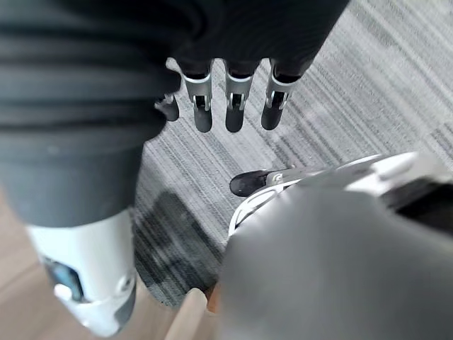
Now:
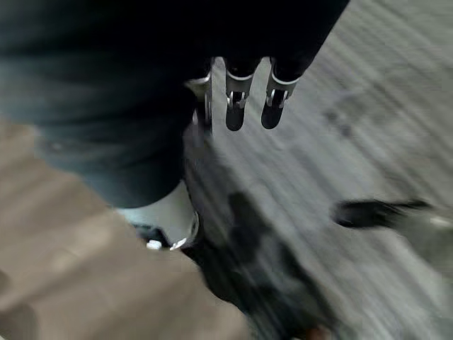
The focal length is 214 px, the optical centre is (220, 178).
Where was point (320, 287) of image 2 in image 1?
[222, 247]
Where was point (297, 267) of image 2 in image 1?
[204, 231]
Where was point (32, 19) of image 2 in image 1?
on the gripper
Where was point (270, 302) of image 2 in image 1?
[178, 267]
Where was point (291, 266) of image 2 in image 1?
[198, 231]
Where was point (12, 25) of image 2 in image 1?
on the gripper
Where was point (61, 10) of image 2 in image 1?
on the gripper
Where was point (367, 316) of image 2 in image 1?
hidden
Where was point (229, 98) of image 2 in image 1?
on the gripper
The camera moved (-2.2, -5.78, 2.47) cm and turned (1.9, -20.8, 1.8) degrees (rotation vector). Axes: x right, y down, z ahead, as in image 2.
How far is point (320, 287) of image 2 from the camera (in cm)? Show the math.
In image 1: (222, 247)
Lens distortion: small
With the camera's turn undone = (222, 247) rotated by (-1.9, 20.8, -1.8) degrees = (307, 259)
Shift in y = 259 − 287 = -28 px
Pixels from centre = 259 − 178 = 81 px
Depth = (focal length × move down − pixels from centre × move ahead) ÷ shift = (214 × (-5.78) − 81 × 2.47) ÷ (-28) = (-1236.92 − 200.07) ÷ (-28) = -1436.99 ÷ (-28) = 51.3 cm
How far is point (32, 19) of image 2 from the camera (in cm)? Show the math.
In image 1: it moves with the camera, so can't triangulate
Depth by eye ≈ 4.0 cm
